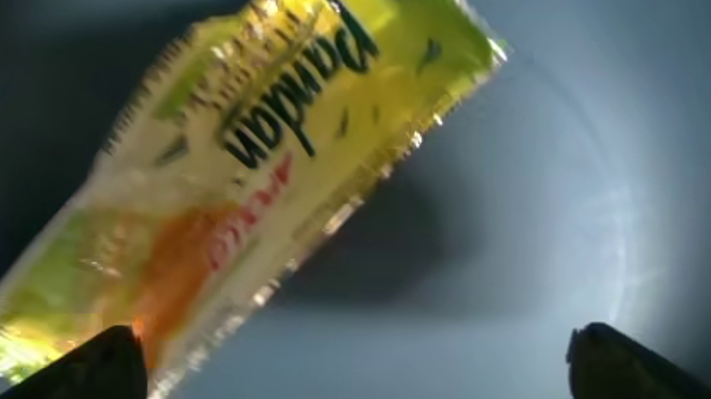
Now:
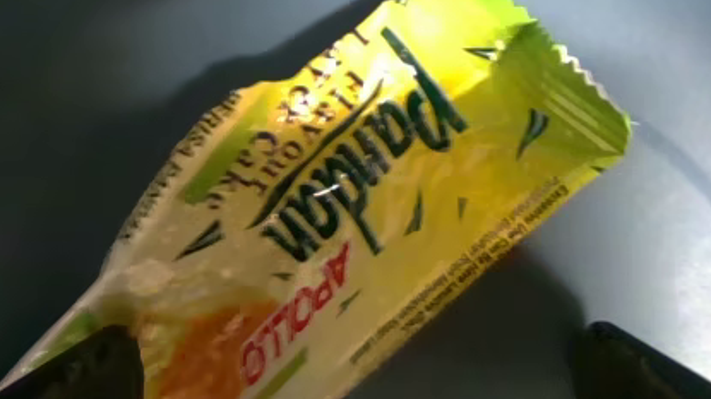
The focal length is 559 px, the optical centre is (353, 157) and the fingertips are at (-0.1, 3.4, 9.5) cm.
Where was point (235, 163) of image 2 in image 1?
[196, 87]
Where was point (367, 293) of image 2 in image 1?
[306, 189]
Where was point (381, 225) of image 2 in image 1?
[315, 135]
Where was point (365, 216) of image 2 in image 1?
[303, 129]
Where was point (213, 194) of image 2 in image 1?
[179, 113]
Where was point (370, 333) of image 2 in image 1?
[308, 216]
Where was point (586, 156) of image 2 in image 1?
[465, 70]
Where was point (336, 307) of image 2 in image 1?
[282, 202]
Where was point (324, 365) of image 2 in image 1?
[274, 246]
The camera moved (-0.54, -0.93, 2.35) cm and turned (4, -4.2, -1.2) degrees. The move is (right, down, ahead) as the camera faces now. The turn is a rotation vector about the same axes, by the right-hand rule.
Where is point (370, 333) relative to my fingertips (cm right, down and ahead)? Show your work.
Same point in image 1: (308, 216)
Lens distortion: small
Corrected for the turn = (308, 216) rotated by (-4, 4.2, 1.2) degrees = (347, 255)
Parallax in y = 255 - 333 = -78 px
Pixels from centre = 255 - 157 = 98 px
Depth = (focal length * move down - pixels from centre * move ahead) / parallax = (559 * (-0.93) - 98 * 2.35) / (-78) = (-519.87 - 230.3) / (-78) = -750.17 / (-78) = 9.6 cm
Right of the camera = (x - centre x) * depth / focal length = (370 - 353) * 9.6 / 559 = 0.3 cm
Down from the camera = (y - centre y) * depth / focal length = (333 - 157) * 9.6 / 559 = 3.0 cm
From the fingertips = (right, down, depth) - fingertips = (0.3, 3.0, 9.6) - (-0.1, 3.4, 9.5) = (0.4, -0.4, 0.1) cm
Would the fingertips close on that exact spot? yes
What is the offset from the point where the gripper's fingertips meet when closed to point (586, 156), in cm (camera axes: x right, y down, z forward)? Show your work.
Same point in image 1: (465, 70)
Lens distortion: small
Corrected for the turn = (465, 70) rotated by (-4, 4.2, 1.2) degrees = (509, 111)
Parallax in x = 509 - 586 = -77 px
Pixels from centre = 509 - 353 = 156 px
Depth = (focal length * move right - pixels from centre * move ahead) / parallax = (559 * (-0.54) - 156 * 2.35) / (-77) = (-301.86 - 366.6) / (-77) = -668.46 / (-77) = 8.7 cm
Right of the camera = (x - centre x) * depth / focal length = (586 - 353) * 8.7 / 559 = 3.6 cm
Down from the camera = (y - centre y) * depth / focal length = (156 - 157) * 8.7 / 559 = 0.0 cm
From the fingertips = (right, down, depth) - fingertips = (3.6, 0.0, 8.7) - (-0.1, 3.4, 9.5) = (3.7, -3.4, -0.8) cm
Would the fingertips close on that exact spot? no
